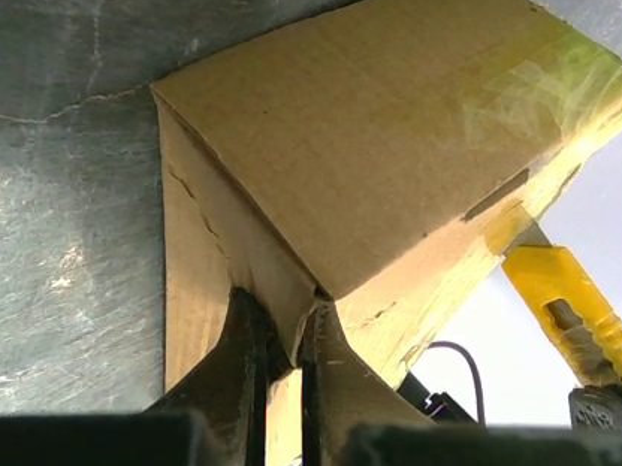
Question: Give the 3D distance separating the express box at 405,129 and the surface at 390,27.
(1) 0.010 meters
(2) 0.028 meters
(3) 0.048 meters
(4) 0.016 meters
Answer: (2)

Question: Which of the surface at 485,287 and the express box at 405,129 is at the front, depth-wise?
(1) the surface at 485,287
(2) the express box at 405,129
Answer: (2)

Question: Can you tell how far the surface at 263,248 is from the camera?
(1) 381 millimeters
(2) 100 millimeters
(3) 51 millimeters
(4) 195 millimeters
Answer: (2)

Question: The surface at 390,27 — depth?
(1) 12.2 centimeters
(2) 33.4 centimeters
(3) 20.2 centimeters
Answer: (1)

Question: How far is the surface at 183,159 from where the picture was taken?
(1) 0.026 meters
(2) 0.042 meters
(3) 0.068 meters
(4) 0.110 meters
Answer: (4)

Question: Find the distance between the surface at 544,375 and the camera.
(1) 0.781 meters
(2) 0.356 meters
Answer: (1)

